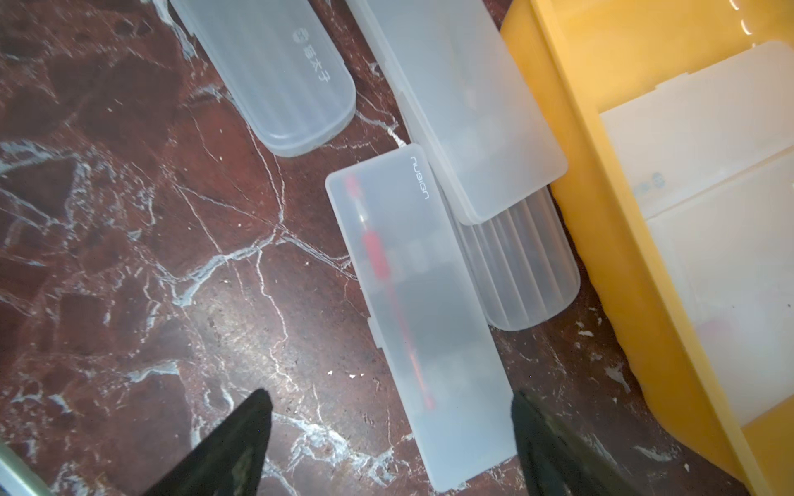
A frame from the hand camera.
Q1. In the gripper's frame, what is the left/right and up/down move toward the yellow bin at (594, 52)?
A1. Move the gripper 16.1 cm to the right and 11.7 cm up.

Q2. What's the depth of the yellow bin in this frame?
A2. Approximately 22.3 cm.

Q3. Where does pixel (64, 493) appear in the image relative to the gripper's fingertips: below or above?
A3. In the image, pixel (64, 493) is below the gripper's fingertips.

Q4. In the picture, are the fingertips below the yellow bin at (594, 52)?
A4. Yes.

